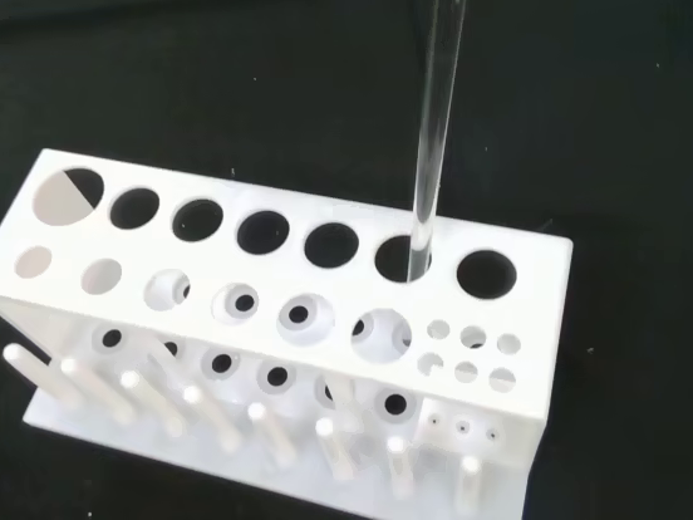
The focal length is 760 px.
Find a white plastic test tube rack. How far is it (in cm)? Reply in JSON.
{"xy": [230, 334], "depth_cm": 28.2}
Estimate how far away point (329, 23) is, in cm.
47.8
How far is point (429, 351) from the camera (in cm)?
26.9
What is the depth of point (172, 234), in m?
0.308
